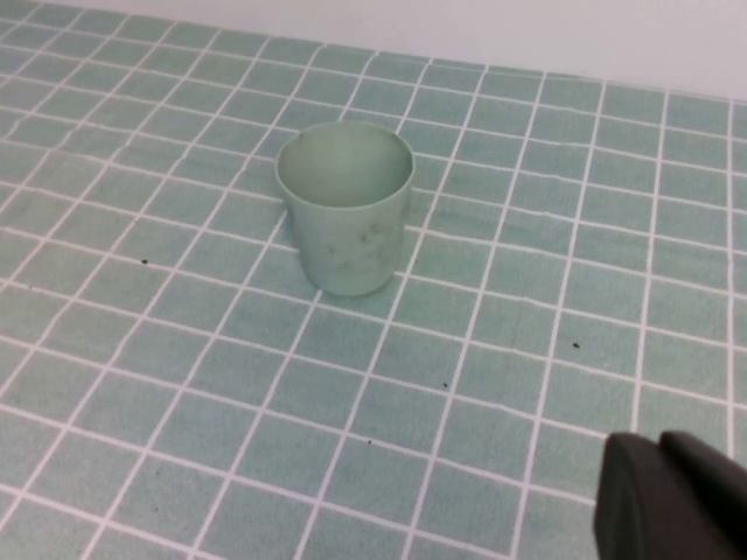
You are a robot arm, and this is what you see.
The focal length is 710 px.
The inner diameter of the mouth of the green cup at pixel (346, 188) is 7.2 cm.
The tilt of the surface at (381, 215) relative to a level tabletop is 83 deg.
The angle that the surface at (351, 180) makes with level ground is 81 deg.
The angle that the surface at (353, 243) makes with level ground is 80 deg.
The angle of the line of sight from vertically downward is 42 deg.
